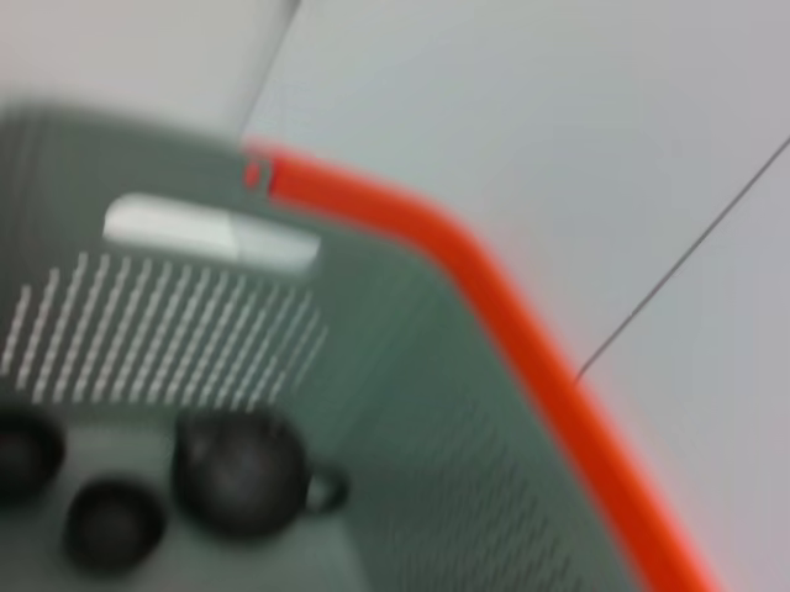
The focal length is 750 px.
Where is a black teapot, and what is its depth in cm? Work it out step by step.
Position in the image: (240, 475)
Edge pixels: (258, 411), (261, 535)
Span in the image = sqrt((261 - 258)^2 + (535 - 411)^2) = 124 px
True span: about 7.0 cm
Depth = focal length * true span / span in the image = 750 * 7.0 / 124 = 42.3 cm
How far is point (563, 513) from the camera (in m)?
0.348
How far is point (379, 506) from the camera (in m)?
0.455
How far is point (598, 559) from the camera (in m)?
0.329
